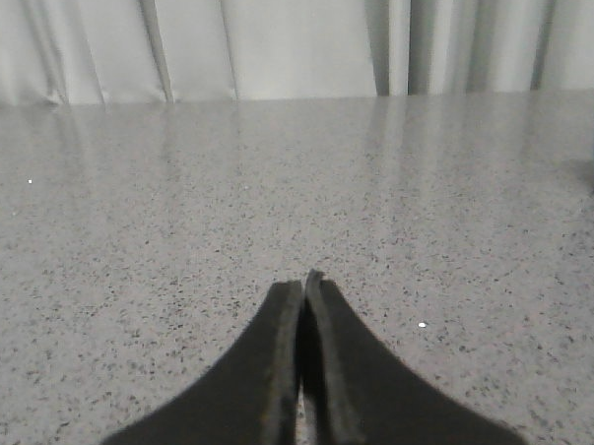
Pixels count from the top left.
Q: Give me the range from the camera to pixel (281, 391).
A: 2.9 in
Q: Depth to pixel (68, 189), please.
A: 15.6 in
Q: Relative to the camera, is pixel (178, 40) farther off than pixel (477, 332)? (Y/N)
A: Y
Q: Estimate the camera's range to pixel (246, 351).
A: 3.3 in
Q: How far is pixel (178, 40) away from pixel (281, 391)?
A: 24.4 in
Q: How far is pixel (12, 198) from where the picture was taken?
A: 15.1 in
